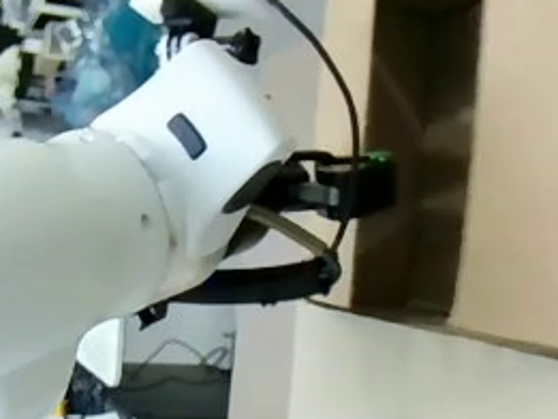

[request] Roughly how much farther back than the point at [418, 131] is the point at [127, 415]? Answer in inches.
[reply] That's about 47.0 in.
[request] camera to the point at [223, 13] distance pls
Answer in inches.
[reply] It's about 15.5 in away.
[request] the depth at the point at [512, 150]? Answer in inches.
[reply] Somewhere near 15.0 in.
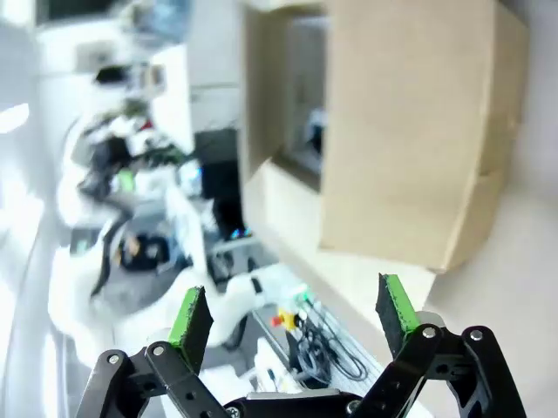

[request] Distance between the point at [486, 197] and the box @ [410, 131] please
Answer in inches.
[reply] 4.0 in or so.
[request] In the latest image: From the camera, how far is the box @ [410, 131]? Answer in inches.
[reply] I'd estimate 9.7 in.
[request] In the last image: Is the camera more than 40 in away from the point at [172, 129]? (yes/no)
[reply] Yes.
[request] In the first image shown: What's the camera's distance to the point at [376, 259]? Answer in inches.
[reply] Around 24.2 in.
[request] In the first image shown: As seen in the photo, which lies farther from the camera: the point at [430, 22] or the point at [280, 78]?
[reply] The point at [280, 78] is further away.
